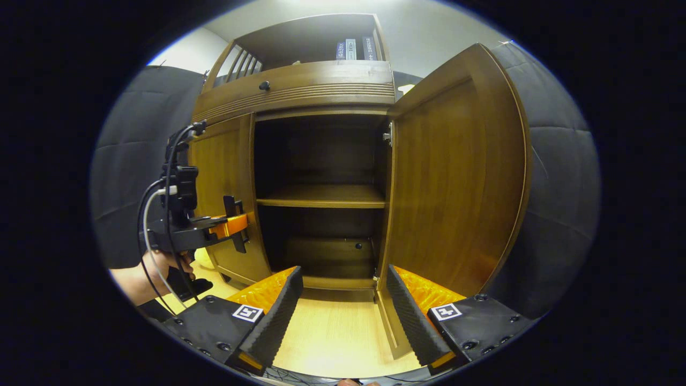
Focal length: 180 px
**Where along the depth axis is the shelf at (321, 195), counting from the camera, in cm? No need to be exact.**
40

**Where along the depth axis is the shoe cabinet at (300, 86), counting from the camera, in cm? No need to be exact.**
29

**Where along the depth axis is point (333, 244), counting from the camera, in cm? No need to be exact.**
66

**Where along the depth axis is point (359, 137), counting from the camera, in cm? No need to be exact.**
60

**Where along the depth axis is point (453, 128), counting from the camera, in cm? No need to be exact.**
13

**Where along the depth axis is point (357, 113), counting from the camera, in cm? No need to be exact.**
31

